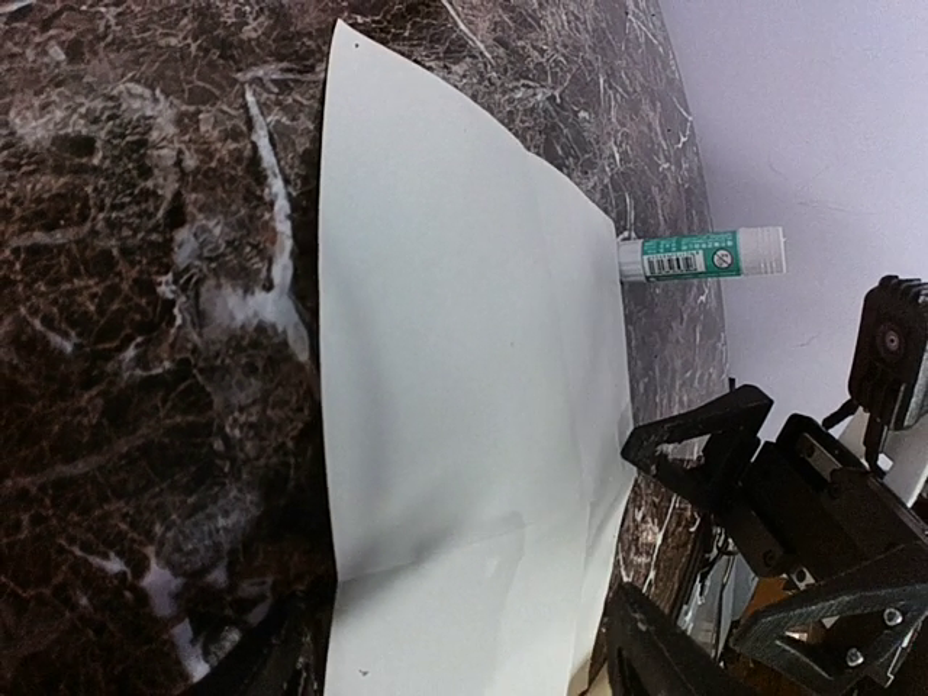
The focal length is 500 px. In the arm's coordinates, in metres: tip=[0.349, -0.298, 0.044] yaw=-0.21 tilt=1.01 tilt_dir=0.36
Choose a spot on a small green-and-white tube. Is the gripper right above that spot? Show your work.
Small green-and-white tube: pixel (746, 250)
Where the gripper would land: (369, 581)
Error right in the image ≈ 0.172 m
Error up in the image ≈ 0.105 m
Image right, in the arm's axes = (cos(yaw), sin(yaw)) = (cos(-0.21), sin(-0.21)) = (0.978, -0.208)
Image up, in the arm's axes = (-sin(yaw), cos(yaw)) = (0.208, 0.978)
Move = error right × image right + error up × image up = 0.172 × (0.978, -0.208) + 0.105 × (0.208, 0.978) = (0.190, 0.067) m
New position = tip + move = (0.349, -0.298) + (0.190, 0.067) = (0.539, -0.231) m
Distance to move = √(0.190² + 0.067²) = 0.201 m
Lined up (within 0.02 m)? 0.201 ≥ 0.02, so no
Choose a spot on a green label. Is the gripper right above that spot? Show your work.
Green label: pixel (701, 254)
Where the gripper would land: (369, 581)
Error right in the image ≈ 0.171 m
Error up in the image ≈ 0.106 m
Image right, in the arm's axes = (cos(yaw), sin(yaw)) = (cos(-0.21), sin(-0.21)) = (0.978, -0.208)
Image up, in the arm's axes = (-sin(yaw), cos(yaw)) = (0.208, 0.978)
Move = error right × image right + error up × image up = 0.171 × (0.978, -0.208) + 0.106 × (0.208, 0.978) = (0.189, 0.068) m
New position = tip + move = (0.349, -0.298) + (0.189, 0.068) = (0.538, -0.230) m
Distance to move = √(0.189² + 0.068²) = 0.201 m
Lined up (within 0.02 m)? 0.201 ≥ 0.02, so no
